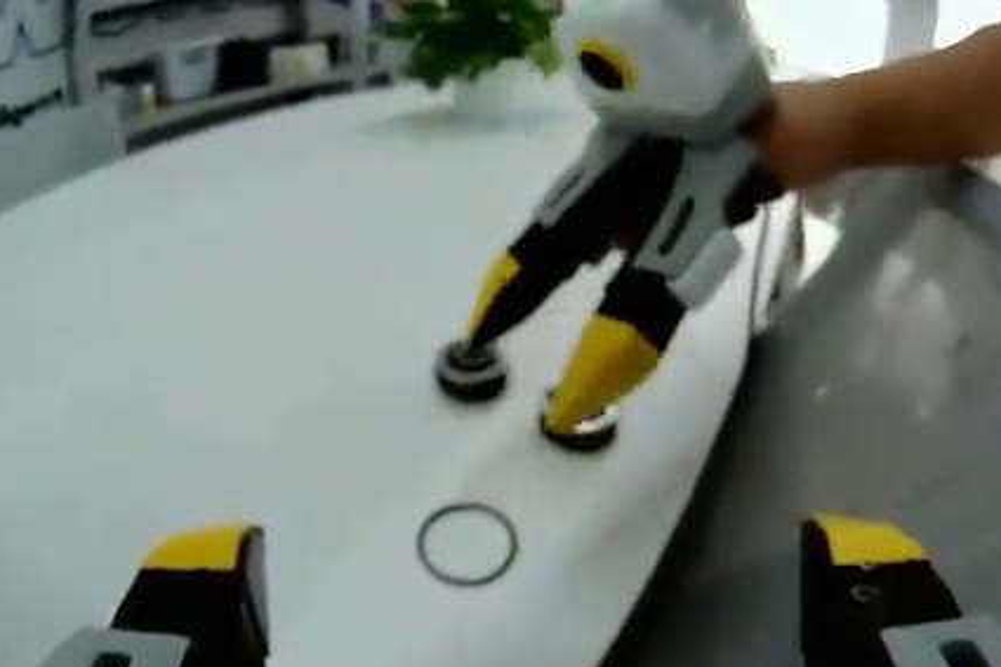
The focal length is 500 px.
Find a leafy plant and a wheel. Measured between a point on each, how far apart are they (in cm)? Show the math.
Leafy plant: at (472, 29), depth ≈ 81.8 cm
Wheel: at (467, 371), depth ≈ 28.4 cm
Difference in the image plane ≈ 53.2 cm
Depth difference = 81.8 - 28.4 = 53.4 cm
Distance = sqrt(difference in the image plane^2 + depth difference^2) = sqrt(53.2^2 + 53.4^2) = 75.4 cm
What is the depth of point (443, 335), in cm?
34.3
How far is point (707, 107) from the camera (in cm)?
16.5
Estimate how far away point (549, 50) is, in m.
0.872
